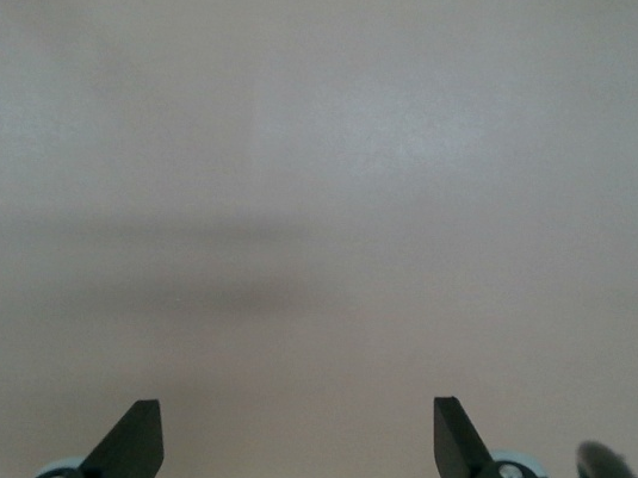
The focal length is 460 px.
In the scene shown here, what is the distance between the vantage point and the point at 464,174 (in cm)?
61.4

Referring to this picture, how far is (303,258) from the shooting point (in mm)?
628

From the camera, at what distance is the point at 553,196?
616mm

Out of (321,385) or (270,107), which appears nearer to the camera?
(270,107)

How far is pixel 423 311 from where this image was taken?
63.6 cm

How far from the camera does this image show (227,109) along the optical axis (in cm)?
60.8

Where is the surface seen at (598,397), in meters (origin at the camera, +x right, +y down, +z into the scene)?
(0.400, 0.228, 0.649)

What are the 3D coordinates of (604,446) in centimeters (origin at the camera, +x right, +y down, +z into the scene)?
(41.2, 30.0, 65.4)

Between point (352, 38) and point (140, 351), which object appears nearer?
point (352, 38)

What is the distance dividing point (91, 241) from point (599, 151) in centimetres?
69.6

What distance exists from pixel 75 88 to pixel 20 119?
0.08m

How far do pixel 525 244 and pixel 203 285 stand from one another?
444 mm

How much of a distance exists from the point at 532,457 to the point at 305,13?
693mm

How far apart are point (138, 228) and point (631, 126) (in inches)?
26.62

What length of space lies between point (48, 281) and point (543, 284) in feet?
2.23

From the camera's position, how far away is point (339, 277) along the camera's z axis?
0.63 meters

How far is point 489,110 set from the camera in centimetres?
60.3

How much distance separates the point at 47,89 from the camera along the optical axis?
1.990 ft

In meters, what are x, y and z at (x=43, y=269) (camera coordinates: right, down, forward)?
(-0.374, 0.042, 0.632)

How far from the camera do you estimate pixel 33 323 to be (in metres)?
0.64
